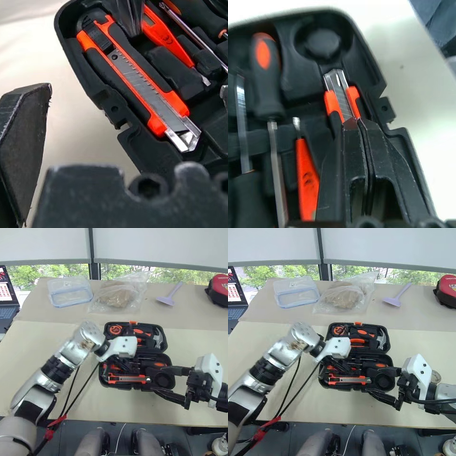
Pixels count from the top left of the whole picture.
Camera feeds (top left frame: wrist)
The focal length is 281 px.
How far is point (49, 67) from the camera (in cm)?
25.0
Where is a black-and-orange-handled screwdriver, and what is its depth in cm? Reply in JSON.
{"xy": [195, 9], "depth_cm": 23.8}
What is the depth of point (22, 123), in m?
0.073
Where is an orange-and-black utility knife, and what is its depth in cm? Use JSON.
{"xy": [139, 86], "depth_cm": 20.2}
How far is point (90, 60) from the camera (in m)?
0.224
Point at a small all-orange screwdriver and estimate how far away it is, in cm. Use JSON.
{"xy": [160, 33], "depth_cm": 23.0}
